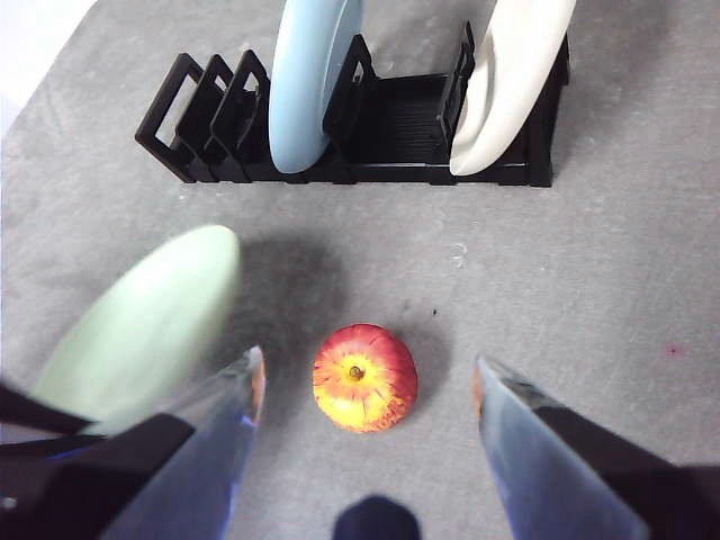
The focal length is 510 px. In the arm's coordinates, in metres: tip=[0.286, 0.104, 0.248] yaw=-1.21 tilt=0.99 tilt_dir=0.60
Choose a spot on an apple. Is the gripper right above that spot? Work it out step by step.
Apple: at (362, 377)
Going straight down, the gripper lands at: (493, 502)
Error right in the image ≈ -0.065 m
Error up in the image ≈ 0.067 m
Image right, in the arm's axes = (cos(yaw), sin(yaw)) = (cos(-1.21), sin(-1.21)) = (0.353, -0.936)
Image up, in the arm's axes = (-sin(yaw), cos(yaw)) = (0.936, 0.353)
Move = error right · image right + error up · image up = -0.065 · (0.353, -0.936) + 0.067 · (0.936, 0.353) = (0.040, 0.084) m
Target = tip + move = (0.286, 0.104) + (0.040, 0.084) = (0.326, 0.188) m
Length of the move = √(0.040² + 0.084²) = 0.093 m
Lined up (within 0.02 m)? 0.093 ≥ 0.02, so no
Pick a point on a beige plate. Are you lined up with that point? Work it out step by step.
Beige plate: at (509, 73)
Going straight down, the gripper lands at: (493, 502)
Error right in the image ≈ 0.055 m
Error up in the image ≈ 0.194 m
Image right, in the arm's axes = (cos(yaw), sin(yaw)) = (cos(-1.21), sin(-1.21)) = (0.353, -0.936)
Image up, in the arm's axes = (-sin(yaw), cos(yaw)) = (0.936, 0.353)
Move = error right · image right + error up · image up = 0.055 · (0.353, -0.936) + 0.194 · (0.936, 0.353) = (0.201, 0.017) m
Target = tip + move = (0.286, 0.104) + (0.201, 0.017) = (0.487, 0.121) m
Length of the move = √(0.201² + 0.017²) = 0.202 m
Lined up (within 0.02 m)? 0.202 ≥ 0.02, so no
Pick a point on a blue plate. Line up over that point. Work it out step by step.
Blue plate: at (313, 73)
Going straight down, the gripper lands at: (493, 502)
Error right in the image ≈ -0.070 m
Error up in the image ≈ 0.254 m
Image right, in the arm's axes = (cos(yaw), sin(yaw)) = (cos(-1.21), sin(-1.21)) = (0.353, -0.936)
Image up, in the arm's axes = (-sin(yaw), cos(yaw)) = (0.936, 0.353)
Move = error right · image right + error up · image up = -0.070 · (0.353, -0.936) + 0.254 · (0.936, 0.353) = (0.213, 0.155) m
Target = tip + move = (0.286, 0.104) + (0.213, 0.155) = (0.499, 0.259) m
Length of the move = √(0.213² + 0.155²) = 0.263 m
Lined up before the move (within 0.02 m)? 0.263 ≥ 0.02, so no
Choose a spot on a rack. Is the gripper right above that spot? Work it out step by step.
Rack: at (383, 125)
Going straight down, the gripper lands at: (493, 502)
Error right in the image ≈ -0.059 m
Error up in the image ≈ 0.333 m
Image right, in the arm's axes = (cos(yaw), sin(yaw)) = (cos(-1.21), sin(-1.21)) = (0.353, -0.936)
Image up, in the arm's axes = (-sin(yaw), cos(yaw)) = (0.936, 0.353)
Move = error right · image right + error up · image up = -0.059 · (0.353, -0.936) + 0.333 · (0.936, 0.353) = (0.291, 0.173) m
Target = tip + move = (0.286, 0.104) + (0.291, 0.173) = (0.577, 0.277) m
Length of the move = √(0.291² + 0.173²) = 0.339 m
Lined up (within 0.02 m)? 0.339 ≥ 0.02, so no
